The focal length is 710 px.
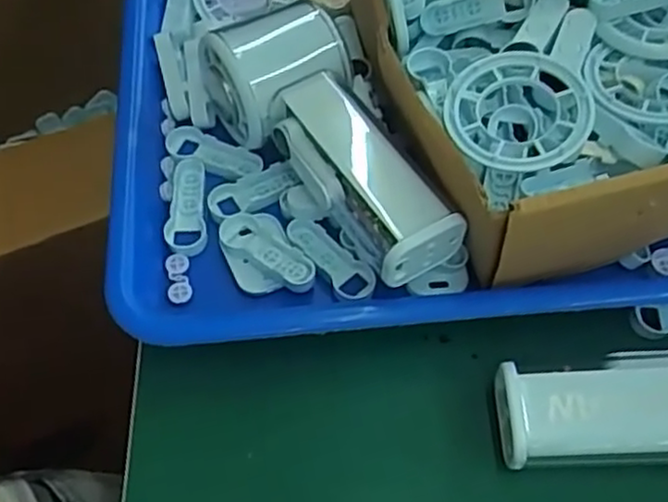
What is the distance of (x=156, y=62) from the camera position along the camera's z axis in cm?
36.9

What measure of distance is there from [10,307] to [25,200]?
0.619ft

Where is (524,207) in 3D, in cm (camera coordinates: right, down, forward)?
(6.8, -1.6, 25.4)

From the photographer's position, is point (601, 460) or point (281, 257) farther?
point (281, 257)

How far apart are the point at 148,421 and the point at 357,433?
8.5 centimetres

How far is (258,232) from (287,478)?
0.361 feet

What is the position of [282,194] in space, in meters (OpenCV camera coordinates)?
(-0.024, -0.027, 0.335)

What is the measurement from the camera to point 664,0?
0.978 feet

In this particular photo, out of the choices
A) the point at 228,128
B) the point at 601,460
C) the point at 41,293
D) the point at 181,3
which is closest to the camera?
the point at 601,460

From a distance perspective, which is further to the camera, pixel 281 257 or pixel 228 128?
pixel 228 128

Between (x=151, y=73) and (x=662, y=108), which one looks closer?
(x=662, y=108)

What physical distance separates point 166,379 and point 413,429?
0.342ft

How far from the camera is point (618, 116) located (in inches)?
11.10

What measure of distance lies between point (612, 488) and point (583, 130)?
0.466ft

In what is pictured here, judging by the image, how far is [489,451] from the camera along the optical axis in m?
0.288

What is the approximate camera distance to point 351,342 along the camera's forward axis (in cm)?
31.1

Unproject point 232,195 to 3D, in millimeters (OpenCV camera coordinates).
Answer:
(-49, -27, 341)

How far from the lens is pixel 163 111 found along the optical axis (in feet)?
1.179

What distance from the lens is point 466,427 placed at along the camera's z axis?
0.294m

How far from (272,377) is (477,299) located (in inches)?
3.62

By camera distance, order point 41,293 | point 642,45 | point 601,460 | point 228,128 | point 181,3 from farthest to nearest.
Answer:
point 41,293, point 181,3, point 228,128, point 642,45, point 601,460

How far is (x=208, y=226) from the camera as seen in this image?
0.330m

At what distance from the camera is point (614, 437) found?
267 mm
